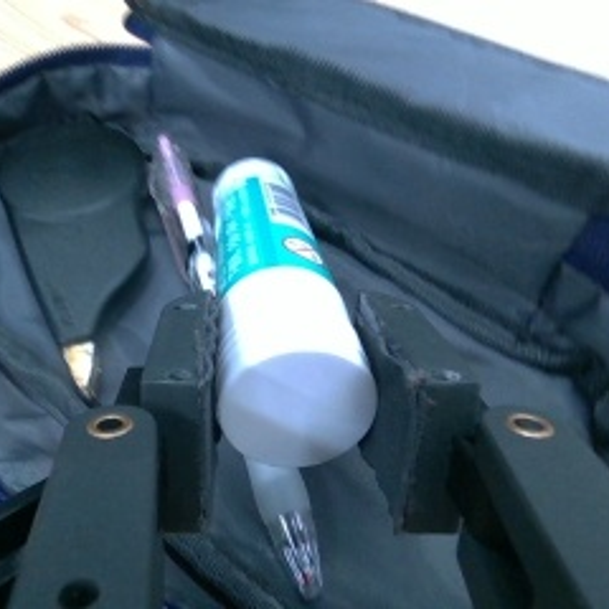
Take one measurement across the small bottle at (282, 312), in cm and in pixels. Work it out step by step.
Actual size ≈ 2.1 cm
Opposite edges: (222, 314), (346, 311)
Size in pixels = √((346 - 222)² + (314 - 311)²) = 124 px
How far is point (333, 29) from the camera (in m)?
0.184
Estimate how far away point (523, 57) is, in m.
0.178
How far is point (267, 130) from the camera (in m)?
0.174
